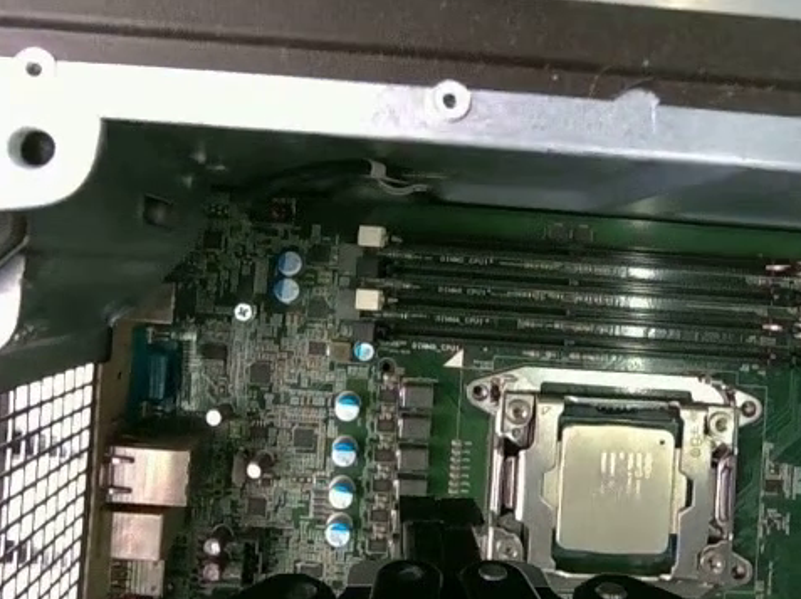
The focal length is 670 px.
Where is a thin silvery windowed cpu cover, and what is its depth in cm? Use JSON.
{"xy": [531, 484], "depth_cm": 22.0}
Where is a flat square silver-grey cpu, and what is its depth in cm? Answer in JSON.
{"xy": [617, 484], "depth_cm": 22.0}
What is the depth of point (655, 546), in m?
0.22
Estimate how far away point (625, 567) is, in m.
0.22
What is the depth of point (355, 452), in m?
0.22
